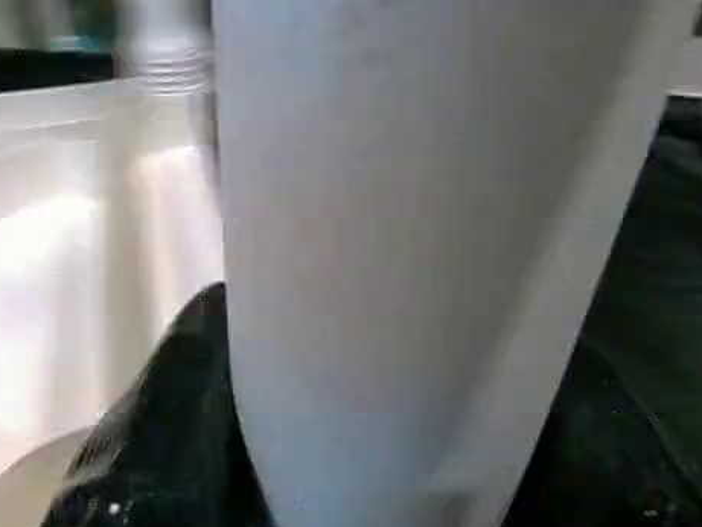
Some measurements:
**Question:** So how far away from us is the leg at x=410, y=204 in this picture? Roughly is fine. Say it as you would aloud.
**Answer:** Five centimetres.

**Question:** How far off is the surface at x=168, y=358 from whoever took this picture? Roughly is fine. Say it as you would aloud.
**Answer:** Seven centimetres.

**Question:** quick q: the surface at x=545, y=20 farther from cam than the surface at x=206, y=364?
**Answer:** No.

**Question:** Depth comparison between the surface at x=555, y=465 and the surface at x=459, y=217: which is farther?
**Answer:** The surface at x=555, y=465.

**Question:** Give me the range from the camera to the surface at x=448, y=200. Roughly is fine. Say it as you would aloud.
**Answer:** Five centimetres.

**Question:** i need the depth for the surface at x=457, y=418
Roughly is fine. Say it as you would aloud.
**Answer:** Six centimetres.

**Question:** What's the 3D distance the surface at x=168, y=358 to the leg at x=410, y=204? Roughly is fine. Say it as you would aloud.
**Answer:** Four centimetres.

